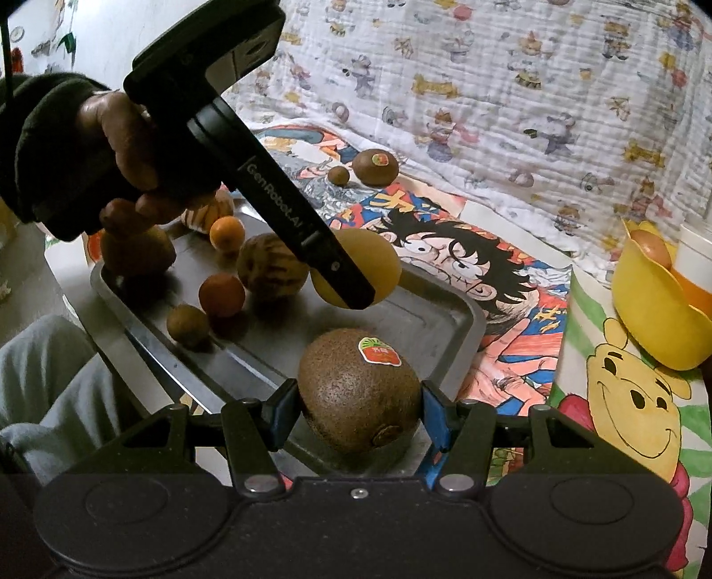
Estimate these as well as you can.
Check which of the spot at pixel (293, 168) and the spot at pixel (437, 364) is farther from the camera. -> The spot at pixel (293, 168) is more distant.
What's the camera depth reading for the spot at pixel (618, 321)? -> 315mm from the camera.
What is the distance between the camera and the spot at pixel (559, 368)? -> 218mm or so.
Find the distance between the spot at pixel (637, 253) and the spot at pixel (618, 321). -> About 100mm.
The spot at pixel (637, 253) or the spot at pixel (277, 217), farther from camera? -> That's the spot at pixel (637, 253).
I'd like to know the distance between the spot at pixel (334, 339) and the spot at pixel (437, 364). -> Just about 116mm.
